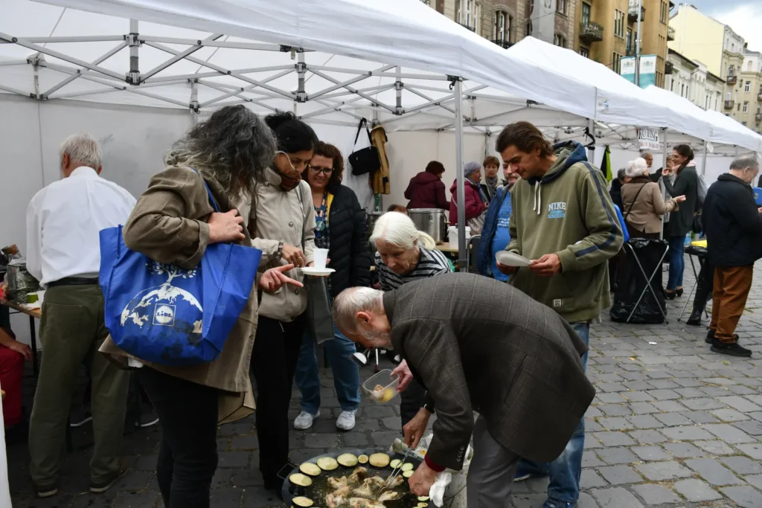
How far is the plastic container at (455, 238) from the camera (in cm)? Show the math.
Endpoints: (447, 237), (471, 237)
True size ≈ 25.6 cm
Apparent size = 471 - 447 = 24 px
Focal length ≈ 550 px
Distance from the camera = focal length · true size / apparent size = 550 · 25.6 / 24 = 586.7 cm
